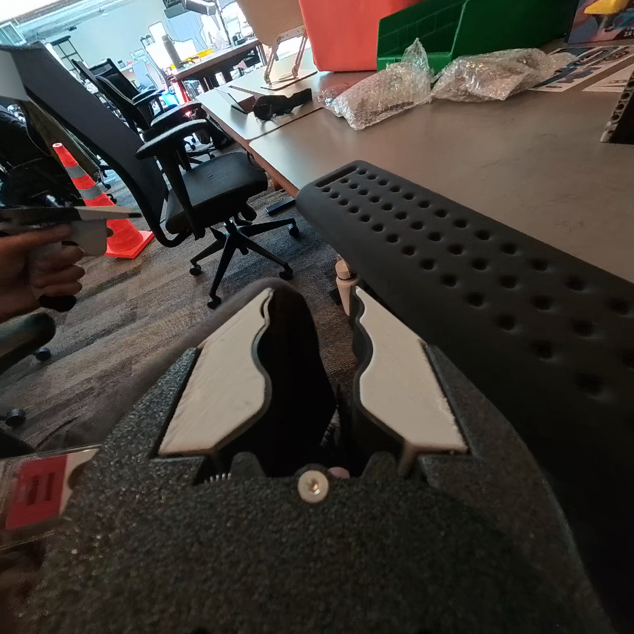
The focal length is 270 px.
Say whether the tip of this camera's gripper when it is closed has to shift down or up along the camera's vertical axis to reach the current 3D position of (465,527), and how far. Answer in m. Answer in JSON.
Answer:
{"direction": "down", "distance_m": 0.052}

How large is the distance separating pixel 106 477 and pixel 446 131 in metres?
0.477

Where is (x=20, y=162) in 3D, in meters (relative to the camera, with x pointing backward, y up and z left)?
(-2.282, 1.321, 2.539)

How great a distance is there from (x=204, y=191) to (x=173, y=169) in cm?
24.7

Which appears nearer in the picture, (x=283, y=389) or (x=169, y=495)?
(x=169, y=495)

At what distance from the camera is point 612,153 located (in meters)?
0.247

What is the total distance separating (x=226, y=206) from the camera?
1.055m

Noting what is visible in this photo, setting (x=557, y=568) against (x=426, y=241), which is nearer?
(x=557, y=568)

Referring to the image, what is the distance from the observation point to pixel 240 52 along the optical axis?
2.108 meters

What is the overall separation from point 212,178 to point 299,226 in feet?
1.849

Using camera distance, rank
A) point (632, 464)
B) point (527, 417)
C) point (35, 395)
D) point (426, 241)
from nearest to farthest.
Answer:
point (632, 464) < point (527, 417) < point (426, 241) < point (35, 395)

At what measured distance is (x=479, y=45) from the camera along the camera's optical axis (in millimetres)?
427

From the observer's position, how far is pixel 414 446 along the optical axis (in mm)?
62

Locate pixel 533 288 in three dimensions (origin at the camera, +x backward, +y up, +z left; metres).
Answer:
(-0.155, 0.016, -0.126)

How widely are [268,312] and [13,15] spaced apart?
7037 mm

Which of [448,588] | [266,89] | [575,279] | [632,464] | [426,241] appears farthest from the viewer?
[266,89]

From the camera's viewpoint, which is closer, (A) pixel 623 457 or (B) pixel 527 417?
(A) pixel 623 457

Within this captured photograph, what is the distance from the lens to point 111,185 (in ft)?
11.463

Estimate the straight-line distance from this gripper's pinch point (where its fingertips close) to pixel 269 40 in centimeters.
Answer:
132.3

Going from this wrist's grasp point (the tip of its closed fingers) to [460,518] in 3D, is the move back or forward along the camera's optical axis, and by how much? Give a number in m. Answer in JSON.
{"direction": "back", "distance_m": 0.105}

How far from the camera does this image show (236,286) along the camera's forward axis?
56.01 inches

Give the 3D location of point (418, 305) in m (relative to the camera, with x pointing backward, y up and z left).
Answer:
(-0.179, 0.007, -0.068)

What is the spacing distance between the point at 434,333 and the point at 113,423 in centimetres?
31.8

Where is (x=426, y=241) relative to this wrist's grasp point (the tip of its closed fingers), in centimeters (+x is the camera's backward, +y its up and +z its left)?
(-5.2, 4.3, -8.5)

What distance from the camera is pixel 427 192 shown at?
245 millimetres

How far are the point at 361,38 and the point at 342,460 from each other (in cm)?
91.9

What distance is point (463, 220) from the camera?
0.687 feet
